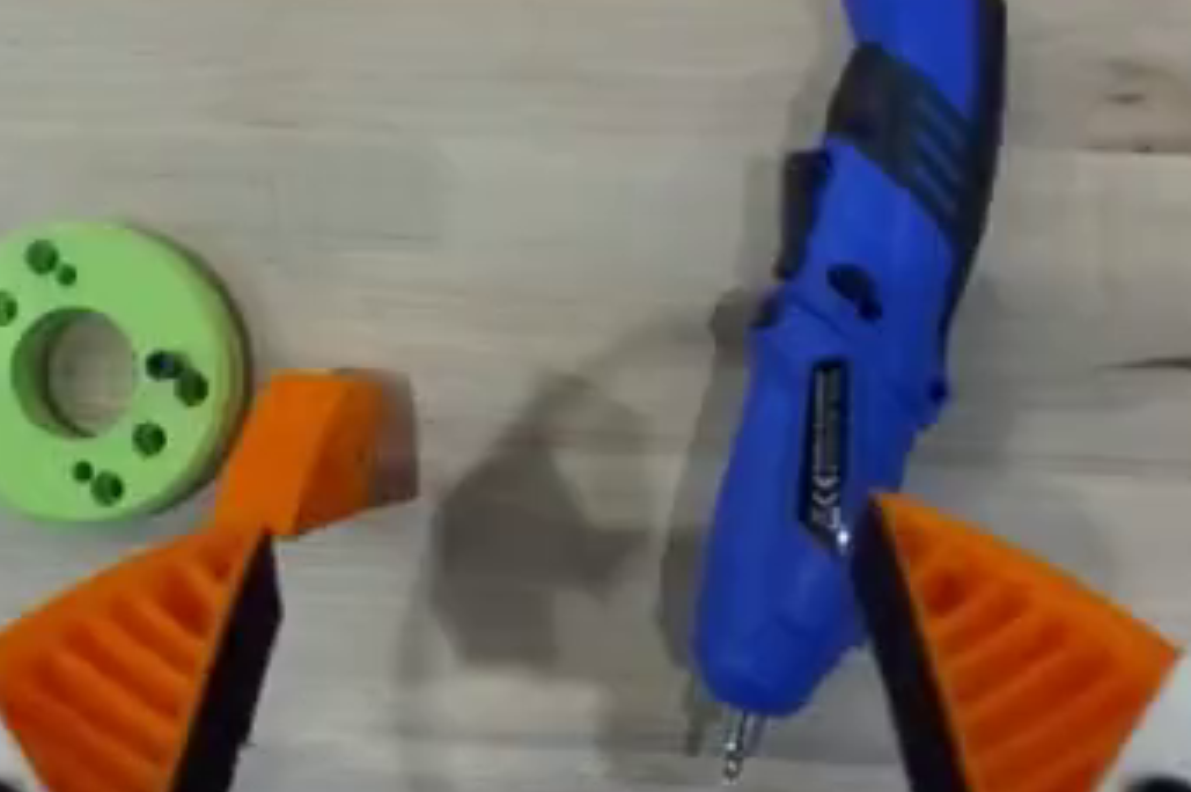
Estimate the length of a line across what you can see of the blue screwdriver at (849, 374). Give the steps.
Physical span ≈ 5.3 cm
Edges: (749, 354), (946, 395)
Span in the image = √((946 − 749)² + (395 − 354)²) = 201 px
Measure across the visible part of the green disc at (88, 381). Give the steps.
Physical span ≈ 8.5 cm
Edges: (88, 224), (88, 519)
Span in the image = 519 − 224 = 295 px
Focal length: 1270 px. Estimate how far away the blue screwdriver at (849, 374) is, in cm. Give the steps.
Distance = focal length × physical span ÷ span in the image = 1270 × 5.3 ÷ 201 = 33.5 cm
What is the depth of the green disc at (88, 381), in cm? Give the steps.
Distance = focal length × physical span ÷ span in the image = 1270 × 8.5 ÷ 295 = 36.6 cm
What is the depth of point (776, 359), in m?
0.33
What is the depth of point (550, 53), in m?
0.37
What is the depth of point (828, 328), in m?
0.33
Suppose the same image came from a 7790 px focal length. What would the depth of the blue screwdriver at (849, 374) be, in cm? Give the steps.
Distance = focal length × physical span ÷ span in the image = 7790 × 5.3 ÷ 201 = 205.4 cm
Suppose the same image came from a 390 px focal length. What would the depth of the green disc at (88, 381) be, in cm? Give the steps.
Distance = focal length × physical span ÷ span in the image = 390 × 8.5 ÷ 295 = 11.2 cm
